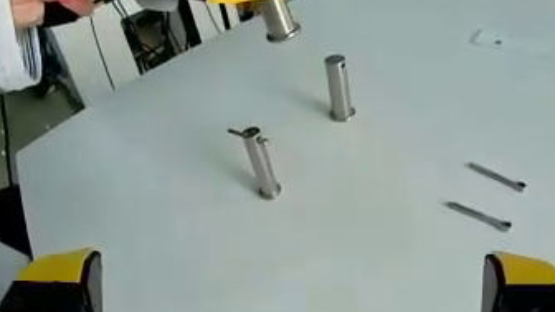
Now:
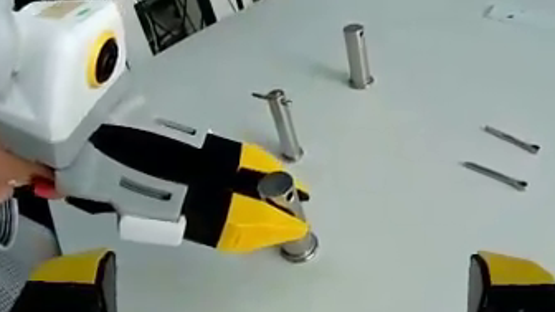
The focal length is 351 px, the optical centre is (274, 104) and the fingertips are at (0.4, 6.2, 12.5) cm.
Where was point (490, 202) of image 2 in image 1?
[473, 244]
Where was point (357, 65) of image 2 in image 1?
[338, 97]
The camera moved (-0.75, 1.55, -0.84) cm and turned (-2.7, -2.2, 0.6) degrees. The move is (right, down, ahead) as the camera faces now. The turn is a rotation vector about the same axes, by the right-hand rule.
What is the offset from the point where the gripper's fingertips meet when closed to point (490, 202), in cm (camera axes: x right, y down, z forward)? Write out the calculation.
Match in image 1: (473, 244)
Lens distortion: too large to triangulate
Estimated depth ~ 19.7 cm
Right of the camera ~ 14.5 cm
Down from the camera ~ 6.6 cm
Offset = (right, down, depth) - fingertips = (14.5, 6.6, 19.7) - (0.4, 6.2, 12.5) = (14.1, 0.4, 7.2) cm
Is that point where the fingertips would close? no
